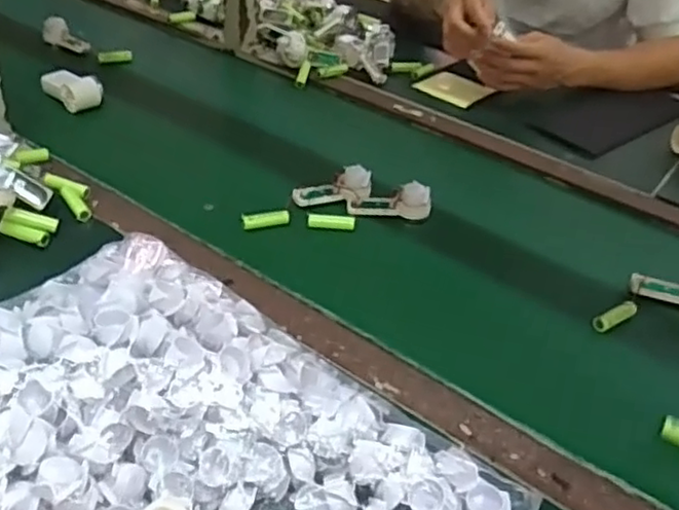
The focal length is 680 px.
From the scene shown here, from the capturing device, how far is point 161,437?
0.447 metres

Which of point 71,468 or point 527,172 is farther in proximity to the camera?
point 527,172

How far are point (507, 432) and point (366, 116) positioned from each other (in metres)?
0.570

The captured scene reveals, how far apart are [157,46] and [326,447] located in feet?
2.955

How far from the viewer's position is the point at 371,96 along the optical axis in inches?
40.02

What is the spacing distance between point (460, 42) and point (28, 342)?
30.36 inches

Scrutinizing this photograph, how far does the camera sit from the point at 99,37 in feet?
4.020

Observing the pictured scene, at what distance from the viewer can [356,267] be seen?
723 millimetres

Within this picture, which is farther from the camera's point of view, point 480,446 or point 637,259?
point 637,259

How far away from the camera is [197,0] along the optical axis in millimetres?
1209

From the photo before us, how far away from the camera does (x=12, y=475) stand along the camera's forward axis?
40.4 cm

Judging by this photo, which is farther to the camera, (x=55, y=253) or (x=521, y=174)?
(x=521, y=174)

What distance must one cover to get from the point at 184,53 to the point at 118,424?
2.767 ft

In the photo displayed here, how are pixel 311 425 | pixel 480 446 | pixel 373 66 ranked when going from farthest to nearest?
pixel 373 66 > pixel 480 446 > pixel 311 425

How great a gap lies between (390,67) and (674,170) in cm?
43.6

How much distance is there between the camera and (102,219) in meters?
0.701

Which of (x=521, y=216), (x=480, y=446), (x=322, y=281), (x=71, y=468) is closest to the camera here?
(x=71, y=468)

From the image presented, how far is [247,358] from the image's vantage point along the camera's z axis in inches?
19.21

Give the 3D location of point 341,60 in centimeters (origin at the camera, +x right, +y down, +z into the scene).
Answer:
(0.3, -30.5, 106.7)

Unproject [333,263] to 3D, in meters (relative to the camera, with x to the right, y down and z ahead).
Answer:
(-0.007, 0.009, 0.725)

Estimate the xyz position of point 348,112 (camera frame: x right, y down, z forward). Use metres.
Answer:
(0.013, -0.209, 1.003)

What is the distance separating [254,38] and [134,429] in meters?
0.827

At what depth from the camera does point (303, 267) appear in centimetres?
72.8
